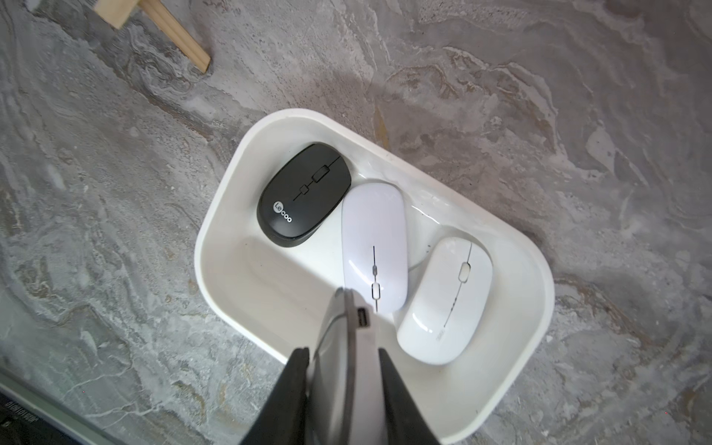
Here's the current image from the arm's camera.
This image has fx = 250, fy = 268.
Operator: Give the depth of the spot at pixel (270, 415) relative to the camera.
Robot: Around 6.3 cm.
